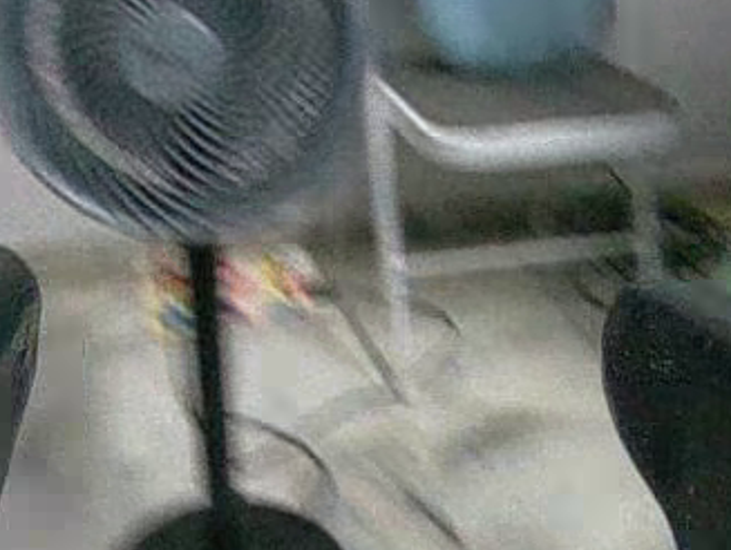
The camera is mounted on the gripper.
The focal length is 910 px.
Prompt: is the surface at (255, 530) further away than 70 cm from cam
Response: yes

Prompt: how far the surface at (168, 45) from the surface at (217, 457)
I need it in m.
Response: 0.434 m

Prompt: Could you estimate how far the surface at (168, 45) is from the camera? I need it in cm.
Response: 56.2 cm

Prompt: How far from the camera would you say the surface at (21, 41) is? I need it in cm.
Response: 56.3 cm

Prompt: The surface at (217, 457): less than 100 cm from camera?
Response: yes

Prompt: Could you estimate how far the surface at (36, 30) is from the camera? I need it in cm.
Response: 56.4 cm

